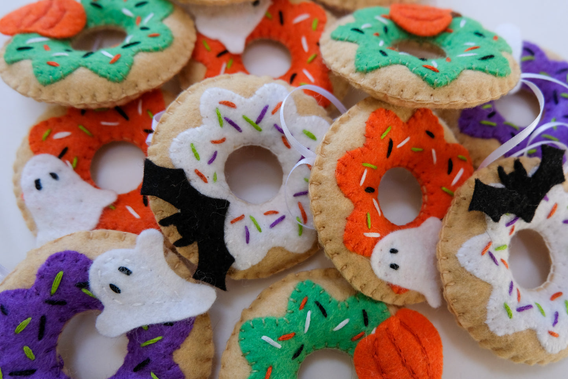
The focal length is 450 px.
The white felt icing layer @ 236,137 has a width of 6 centimeters.
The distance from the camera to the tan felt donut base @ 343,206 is 16 centimeters.
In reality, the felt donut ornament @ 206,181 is 8 centimeters wide.
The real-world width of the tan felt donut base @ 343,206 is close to 7 centimeters.
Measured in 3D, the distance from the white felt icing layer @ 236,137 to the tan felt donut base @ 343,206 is 5 centimeters.
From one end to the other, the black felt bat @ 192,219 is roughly 6 centimeters.
